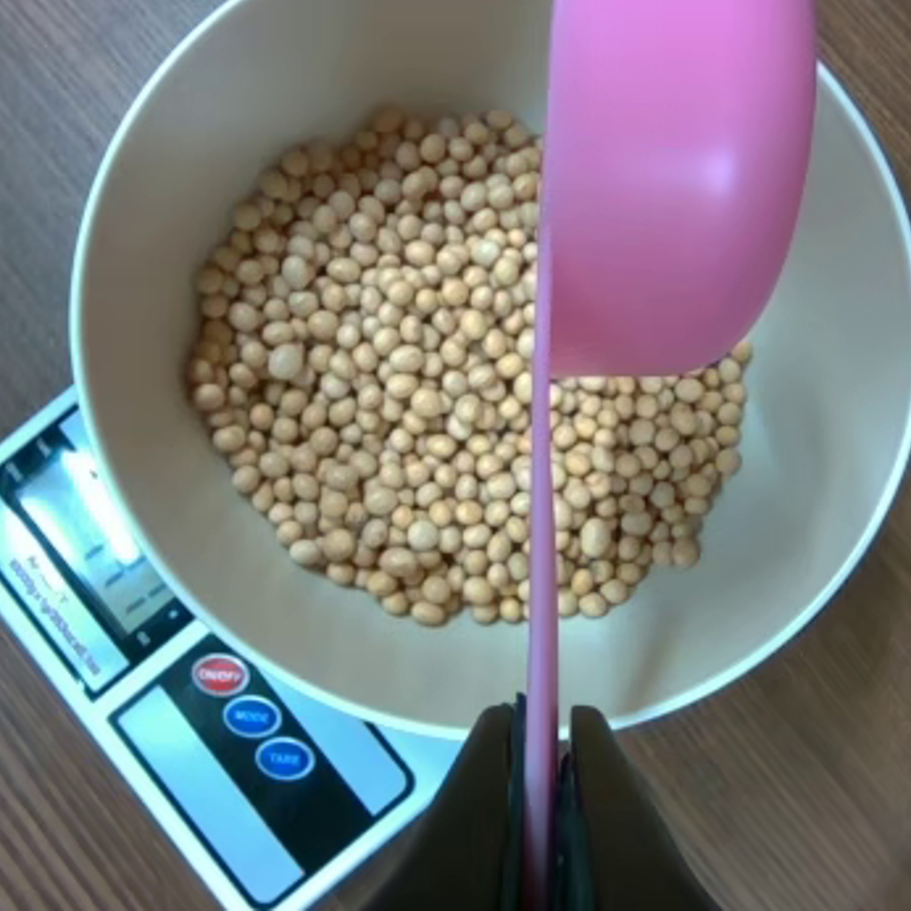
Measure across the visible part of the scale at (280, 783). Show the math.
Actual size: about 15.2 cm
Opposite edges: (13, 432), (367, 857)
Apparent size = sqrt((367 - 13)^2 + (857 - 432)^2) = 553 px
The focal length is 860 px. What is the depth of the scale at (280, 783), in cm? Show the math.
Depth = focal length * actual size / apparent size = 860 * 15.2 / 553 = 23.6 cm
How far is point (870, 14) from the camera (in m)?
0.304
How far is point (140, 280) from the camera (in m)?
0.176
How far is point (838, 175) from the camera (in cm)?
18.5
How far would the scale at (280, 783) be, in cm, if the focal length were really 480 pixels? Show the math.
Depth = focal length * actual size / apparent size = 480 * 15.2 / 553 = 13.2 cm
